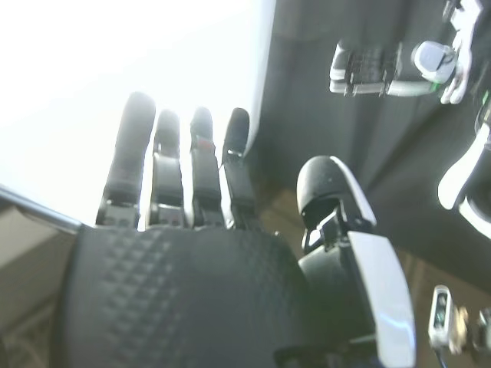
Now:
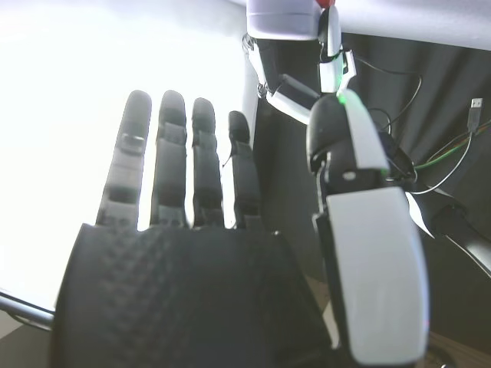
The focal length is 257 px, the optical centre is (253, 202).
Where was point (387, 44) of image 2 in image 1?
out of view
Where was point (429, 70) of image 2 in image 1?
out of view
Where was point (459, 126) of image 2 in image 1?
out of view
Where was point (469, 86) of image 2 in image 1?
out of view
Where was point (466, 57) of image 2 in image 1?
out of view
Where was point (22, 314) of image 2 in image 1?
[34, 213]
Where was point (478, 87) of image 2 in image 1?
out of view
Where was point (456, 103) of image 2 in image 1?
out of view
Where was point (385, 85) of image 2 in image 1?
out of view
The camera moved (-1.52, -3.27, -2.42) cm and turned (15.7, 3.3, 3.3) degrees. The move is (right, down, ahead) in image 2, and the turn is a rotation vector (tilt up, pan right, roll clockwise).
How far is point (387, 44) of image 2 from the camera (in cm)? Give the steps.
Same point in image 1: out of view, so can't triangulate
Estimated depth ≈ 80.9 cm
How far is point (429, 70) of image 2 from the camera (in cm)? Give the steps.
Same point in image 1: out of view, so can't triangulate
Estimated depth ≈ 79.4 cm
